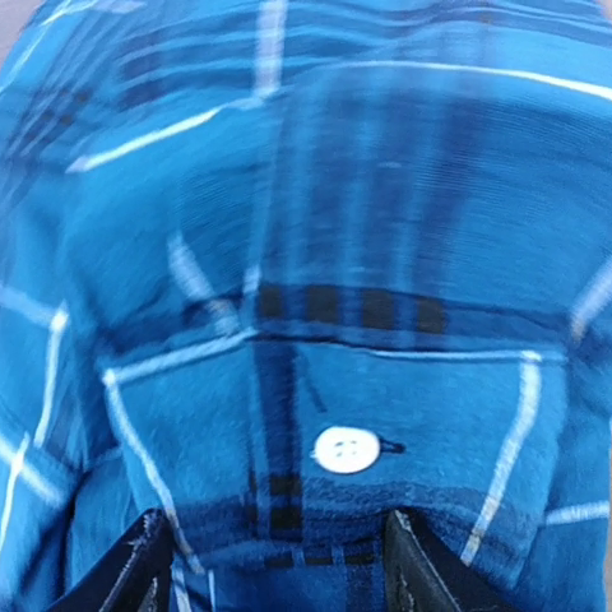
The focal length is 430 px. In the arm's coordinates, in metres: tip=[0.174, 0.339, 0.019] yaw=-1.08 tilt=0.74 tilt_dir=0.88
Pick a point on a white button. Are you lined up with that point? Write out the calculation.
White button: pixel (344, 449)
Spot straight below the gripper: (277, 534)
Offset right in the image ≈ 0.018 m
Offset up in the image ≈ 0.021 m
Image right, in the arm's axes = (cos(yaw), sin(yaw)) = (cos(-1.08), sin(-1.08)) = (0.471, -0.882)
Image up, in the arm's axes = (-sin(yaw), cos(yaw)) = (0.882, 0.471)
Move = offset right · image right + offset up · image up = 0.018 · (0.471, -0.882) + 0.021 · (0.882, 0.471) = (0.027, -0.006) m
Goal = tip + move = (0.174, 0.339) + (0.027, -0.006) = (0.201, 0.333) m
Length of the move = √(0.027² + (-0.006)²) = 0.028 m
Lined up (within 0.02 m)? 0.028 ≥ 0.02, so no
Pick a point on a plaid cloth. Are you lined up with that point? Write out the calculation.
Plaid cloth: pixel (247, 228)
Spot straight below the gripper: (277, 534)
Offset right in the image ≈ -0.003 m
Offset up in the image ≈ 0.072 m
Image right, in the arm's axes = (cos(yaw), sin(yaw)) = (cos(-1.08), sin(-1.08)) = (0.471, -0.882)
Image up, in the arm's axes = (-sin(yaw), cos(yaw)) = (0.882, 0.471)
Move = offset right · image right + offset up · image up = -0.003 · (0.471, -0.882) + 0.072 · (0.882, 0.471) = (0.062, 0.037) m
Goal = tip + move = (0.174, 0.339) + (0.062, 0.037) = (0.236, 0.376) m
Length of the move = √(0.062² + 0.037²) = 0.072 m
Lined up (within 0.02 m)? 0.072 ≥ 0.02, so no
